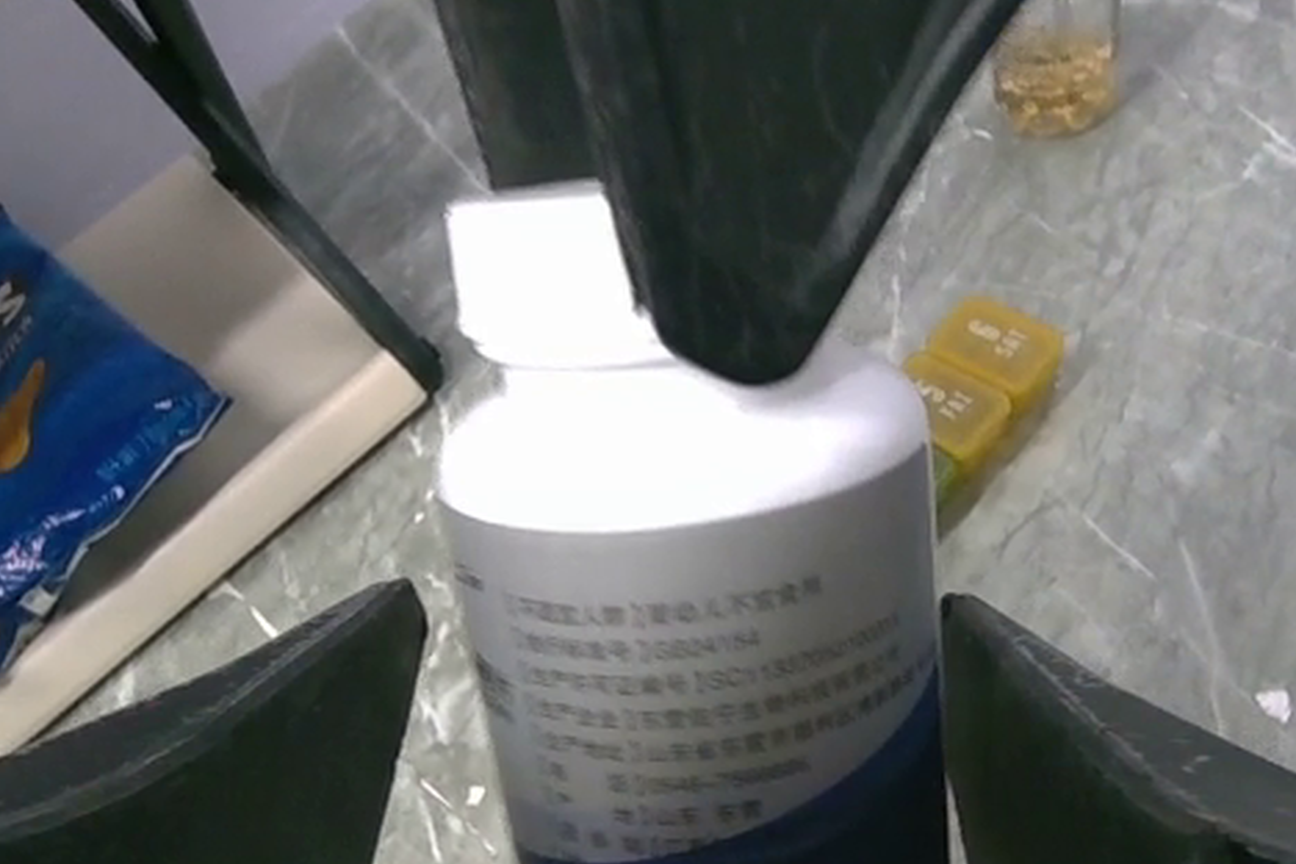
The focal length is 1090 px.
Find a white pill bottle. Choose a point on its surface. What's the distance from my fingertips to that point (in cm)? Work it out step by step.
Where the fingertips would meet: at (673, 615), depth ~ 14.9 cm
White pill bottle: at (699, 555), depth ~ 9.2 cm
Forward = object depth - fingertip depth = 9.2 - 14.9 = -5.7 cm
Right of the fingertips ~ 0.4 cm
Down from the fingertips ~ -1.2 cm
Distance = sqrt(forward**2 + right**2 + down**2) = sqrt((-5.7)**2 + 0.4**2 + (-1.2)**2) = 5.8 cm
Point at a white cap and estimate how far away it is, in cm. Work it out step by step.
Position in the image: (544, 292)
Opposite edges: (544, 190), (565, 366)
Apparent size = sqrt((565 - 544)**2 + (366 - 190)**2) = 177 px
Real size ~ 1.5 cm
Depth = focal length * real size / apparent size = 1090 * 1.5 / 177 = 9.2 cm
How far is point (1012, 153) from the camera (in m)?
0.44
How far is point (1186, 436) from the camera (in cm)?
35.1
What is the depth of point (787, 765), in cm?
10.0
